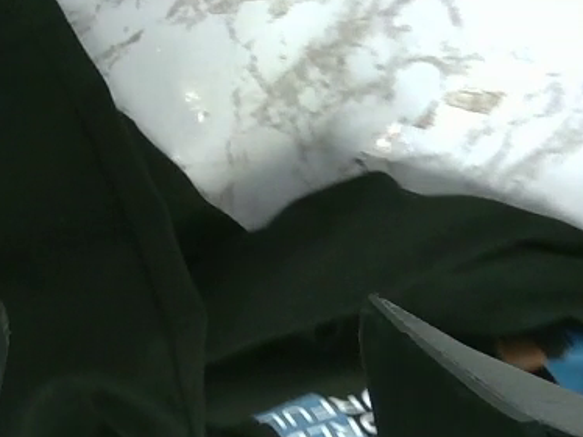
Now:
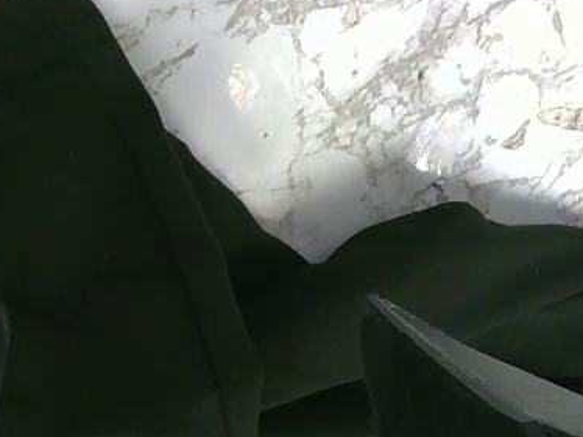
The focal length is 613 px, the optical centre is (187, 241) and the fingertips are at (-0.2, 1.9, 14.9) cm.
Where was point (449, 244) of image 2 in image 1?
[371, 213]
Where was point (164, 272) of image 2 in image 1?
[118, 229]
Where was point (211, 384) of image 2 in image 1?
[163, 339]
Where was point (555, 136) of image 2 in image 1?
[459, 117]
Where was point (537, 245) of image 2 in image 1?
[447, 214]
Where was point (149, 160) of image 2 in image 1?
[102, 136]
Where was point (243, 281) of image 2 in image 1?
[190, 247]
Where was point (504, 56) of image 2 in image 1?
[412, 45]
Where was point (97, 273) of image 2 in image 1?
[57, 231]
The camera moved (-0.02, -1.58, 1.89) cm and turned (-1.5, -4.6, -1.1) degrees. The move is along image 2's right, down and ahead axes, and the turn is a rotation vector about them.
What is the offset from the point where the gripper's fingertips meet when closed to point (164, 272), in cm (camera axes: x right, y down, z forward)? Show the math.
In image 1: (118, 229)
Lens distortion: small
With the camera's turn undone = (118, 229) rotated by (1.5, 4.6, 1.1) degrees = (168, 212)
Parallax in y = 212 - 272 = -60 px
Pixels from centre = 212 - 241 = -29 px
Depth = (focal length × move down - pixels from centre × move ahead) / parallax = (613 × (-1.58) - (-29) × 1.89) / (-60) = (-968.54 - (-54.81)) / (-60) = -913.73 / (-60) = 15.2 cm
Right of the camera = (x - centre x) × depth / focal length = (164 - 187) × 15.2 / 613 = -0.6 cm
Down from the camera = (y - centre y) × depth / focal length = (272 - 241) × 15.2 / 613 = 0.8 cm
From the fingertips = (right, down, depth) - fingertips = (-0.6, 0.8, 15.2) - (-0.2, 1.9, 14.9) = (-0.4, -1.1, 0.3) cm
Between the fingers? maybe
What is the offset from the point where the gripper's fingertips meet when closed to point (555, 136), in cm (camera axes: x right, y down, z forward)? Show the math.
In image 1: (459, 117)
Lens distortion: small
With the camera's turn undone = (459, 117) rotated by (1.5, 4.6, 1.1) degrees = (525, 101)
Parallax in y = 101 - 136 = -35 px
Pixels from centre = 101 - 241 = -140 px
Depth = (focal length × move down - pixels from centre × move ahead) / parallax = (613 × (-1.58) - (-140) × 1.89) / (-35) = (-968.54 - (-264.6)) / (-35) = -703.94 / (-35) = 20.1 cm
Right of the camera = (x - centre x) × depth / focal length = (555 - 187) × 20.1 / 613 = 12.1 cm
Down from the camera = (y - centre y) × depth / focal length = (136 - 241) × 20.1 / 613 = -3.4 cm
From the fingertips = (right, down, depth) - fingertips = (12.1, -3.4, 20.1) - (-0.2, 1.9, 14.9) = (12.3, -5.3, 5.2) cm
Between the fingers? no
